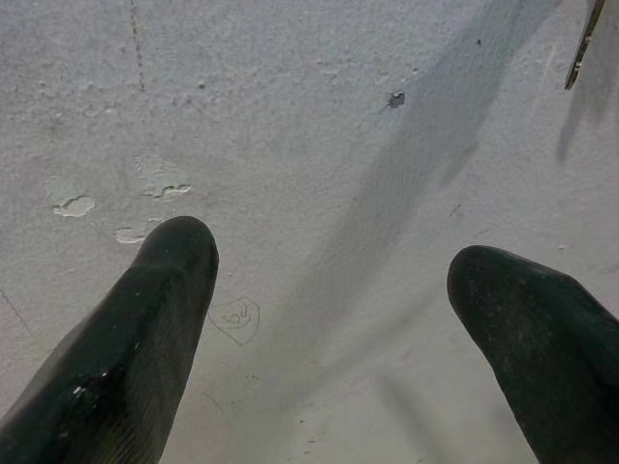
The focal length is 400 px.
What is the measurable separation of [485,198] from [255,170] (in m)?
0.13

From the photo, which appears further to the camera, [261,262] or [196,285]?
[261,262]

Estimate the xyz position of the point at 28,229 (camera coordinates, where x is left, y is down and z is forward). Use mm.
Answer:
(113, -1, 158)

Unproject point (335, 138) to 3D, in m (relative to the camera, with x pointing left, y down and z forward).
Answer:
(-0.011, -0.041, 0.170)

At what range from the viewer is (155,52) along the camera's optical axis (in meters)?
0.13

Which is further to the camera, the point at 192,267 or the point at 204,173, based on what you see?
the point at 204,173

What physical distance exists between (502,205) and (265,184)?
0.14 m

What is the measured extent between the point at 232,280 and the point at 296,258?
0.116 ft

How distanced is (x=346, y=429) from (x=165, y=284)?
30.4 cm

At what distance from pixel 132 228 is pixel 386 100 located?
0.12 meters

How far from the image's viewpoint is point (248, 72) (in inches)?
5.67

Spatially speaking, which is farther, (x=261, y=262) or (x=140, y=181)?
(x=261, y=262)

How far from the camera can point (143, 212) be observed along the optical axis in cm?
16.7

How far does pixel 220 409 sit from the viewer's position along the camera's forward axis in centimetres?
26.3

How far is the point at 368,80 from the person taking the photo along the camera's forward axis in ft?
0.52

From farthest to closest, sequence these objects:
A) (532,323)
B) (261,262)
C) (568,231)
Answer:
1. (568,231)
2. (261,262)
3. (532,323)

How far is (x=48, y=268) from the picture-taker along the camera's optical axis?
17.1 cm

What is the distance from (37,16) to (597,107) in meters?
0.24

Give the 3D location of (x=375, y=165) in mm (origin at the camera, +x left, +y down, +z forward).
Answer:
(-31, -31, 183)

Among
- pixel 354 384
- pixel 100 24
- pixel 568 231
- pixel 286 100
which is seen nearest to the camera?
pixel 100 24

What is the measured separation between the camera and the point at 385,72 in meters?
0.16

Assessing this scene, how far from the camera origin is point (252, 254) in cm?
19.6

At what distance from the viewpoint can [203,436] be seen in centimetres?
27.7
